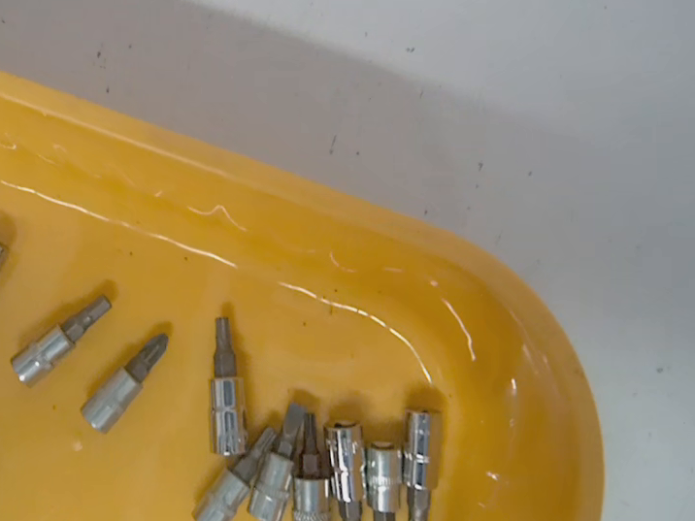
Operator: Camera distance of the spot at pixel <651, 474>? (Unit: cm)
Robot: The spot at pixel <651, 474> sits about 24.2 cm away.
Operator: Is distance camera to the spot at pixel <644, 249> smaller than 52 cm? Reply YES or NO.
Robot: YES
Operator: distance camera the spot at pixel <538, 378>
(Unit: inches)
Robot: Approximately 7.0 in.
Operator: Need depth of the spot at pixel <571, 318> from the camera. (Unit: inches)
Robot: 9.4 in or so.
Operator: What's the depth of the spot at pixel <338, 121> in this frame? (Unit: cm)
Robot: Roughly 22.3 cm.
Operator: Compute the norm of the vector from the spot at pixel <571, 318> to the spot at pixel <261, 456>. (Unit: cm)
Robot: Around 10.8 cm.
